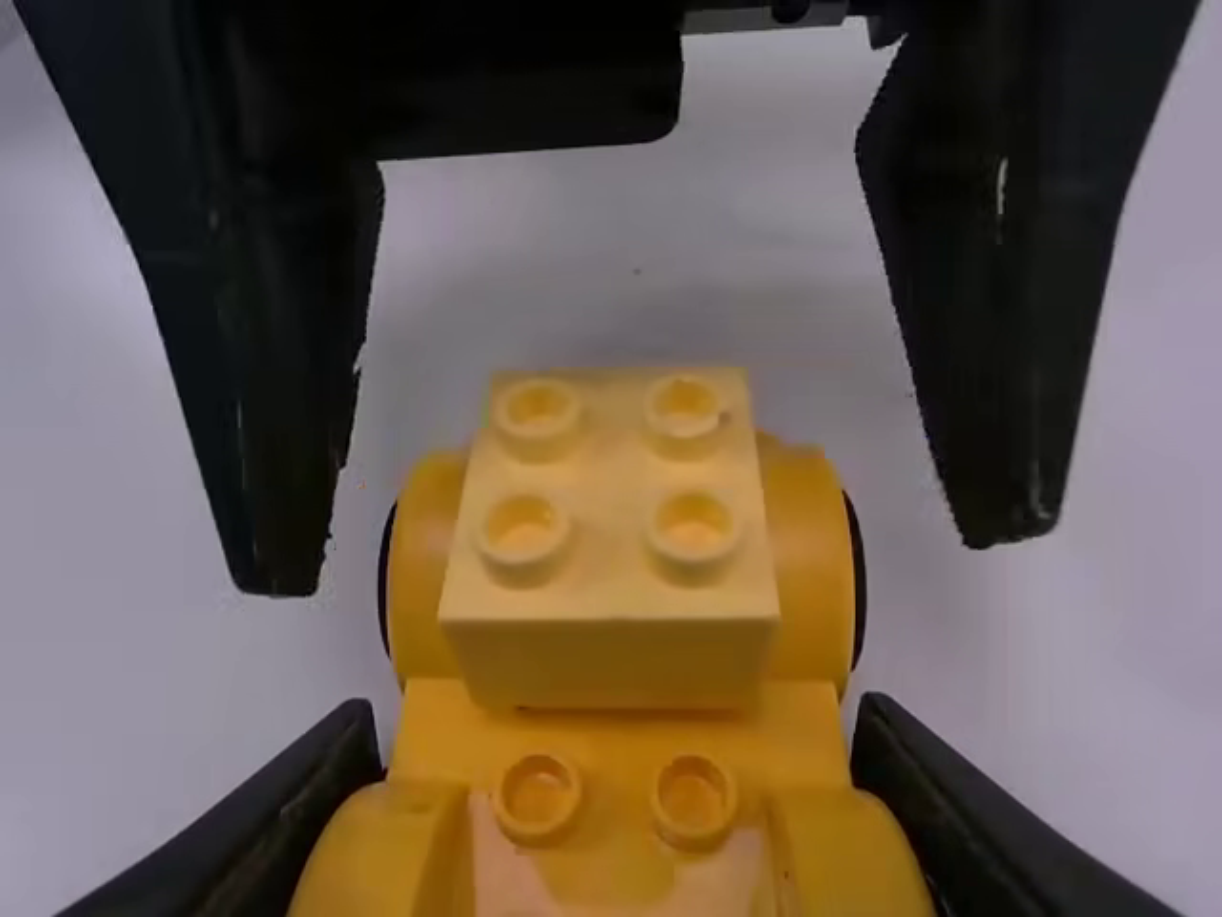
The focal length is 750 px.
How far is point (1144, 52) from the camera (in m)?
0.069
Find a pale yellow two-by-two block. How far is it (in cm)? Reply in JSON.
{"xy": [608, 648], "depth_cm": 7.0}
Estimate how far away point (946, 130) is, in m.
0.091
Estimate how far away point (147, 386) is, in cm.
17.1
